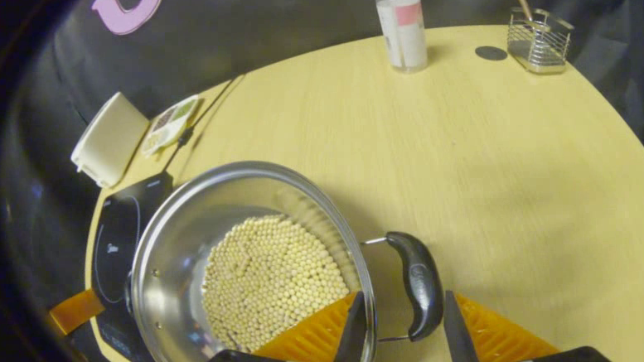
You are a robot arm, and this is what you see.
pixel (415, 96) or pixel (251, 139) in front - Pixel (415, 96).
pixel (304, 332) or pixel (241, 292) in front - Pixel (304, 332).
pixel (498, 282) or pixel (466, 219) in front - Pixel (498, 282).
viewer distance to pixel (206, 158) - 432 mm.
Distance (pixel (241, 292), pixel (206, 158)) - 267 mm.
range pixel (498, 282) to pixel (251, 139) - 390 mm.
